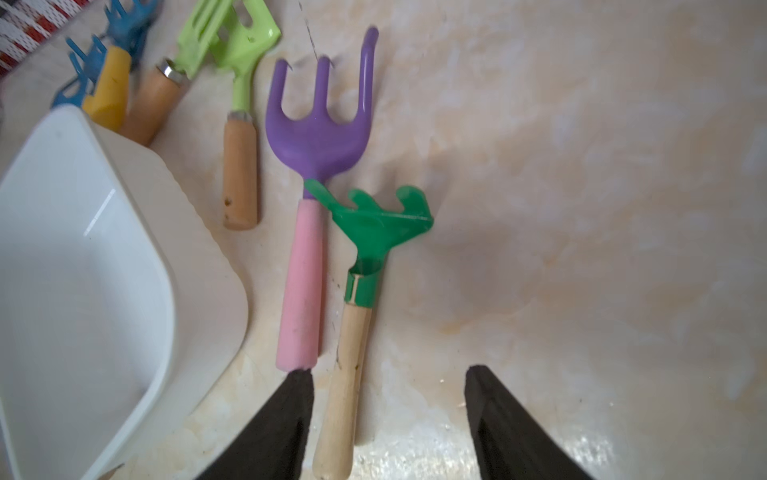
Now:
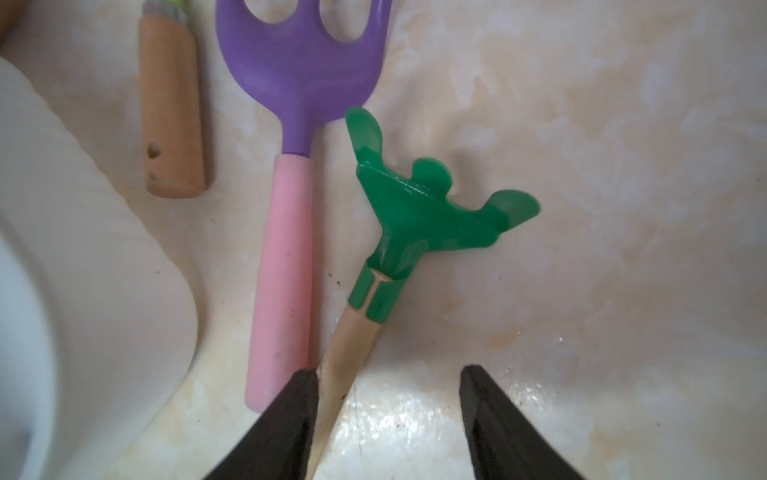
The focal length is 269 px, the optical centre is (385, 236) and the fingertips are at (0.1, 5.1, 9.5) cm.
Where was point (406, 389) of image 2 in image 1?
[383, 364]
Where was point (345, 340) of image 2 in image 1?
[344, 325]
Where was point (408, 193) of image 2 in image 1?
[375, 220]
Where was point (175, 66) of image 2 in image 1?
[242, 149]
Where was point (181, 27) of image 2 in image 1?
[248, 124]
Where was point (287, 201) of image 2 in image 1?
[303, 229]
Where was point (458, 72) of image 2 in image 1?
[418, 135]
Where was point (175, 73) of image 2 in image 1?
[242, 153]
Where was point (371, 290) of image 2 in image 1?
[354, 285]
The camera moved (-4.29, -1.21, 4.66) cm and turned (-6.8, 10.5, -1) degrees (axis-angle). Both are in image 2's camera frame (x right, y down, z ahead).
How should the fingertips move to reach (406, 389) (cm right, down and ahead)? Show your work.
Match in image 1: (383, 364)
Lens distortion: small
With the camera's turn undone = (383, 364) rotated by (6.8, -10.5, 1) degrees = (332, 328)
Disparity in x = 332 - 406 = -74 px
Pixels from centre = 332 - 385 = -53 px
Depth = (focal length * move right - pixels from centre * move ahead) / disparity = (269 * (-4.29) - (-53) * 4.66) / (-74) = (-1154.01 - (-246.98)) / (-74) = -907.03 / (-74) = 12.3 cm
Right of the camera: about 1.0 cm
Down from the camera: about 6.6 cm
From the fingertips = (right, down, depth) - fingertips = (1.0, 6.6, 12.3) - (0.1, 5.1, 9.5) = (0.9, 1.5, 2.8) cm
Would closing now pinch that exact spot? no
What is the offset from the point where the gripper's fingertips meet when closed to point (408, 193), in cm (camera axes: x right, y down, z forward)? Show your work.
Match in image 1: (375, 220)
Lens distortion: small
With the camera's turn undone = (375, 220) rotated by (6.8, -10.5, 1) degrees = (325, 186)
Disparity in x = 325 - 408 = -83 px
Pixels from centre = 325 - 385 = -60 px
Depth = (focal length * move right - pixels from centre * move ahead) / disparity = (269 * (-4.29) - (-60) * 4.66) / (-83) = (-1154.01 - (-279.6)) / (-83) = -874.41 / (-83) = 10.5 cm
Right of the camera: about 0.9 cm
Down from the camera: about -1.5 cm
From the fingertips = (right, down, depth) - fingertips = (0.9, -1.5, 10.5) - (0.1, 5.1, 9.5) = (0.8, -6.6, 1.0) cm
Would closing now pinch that exact spot? no
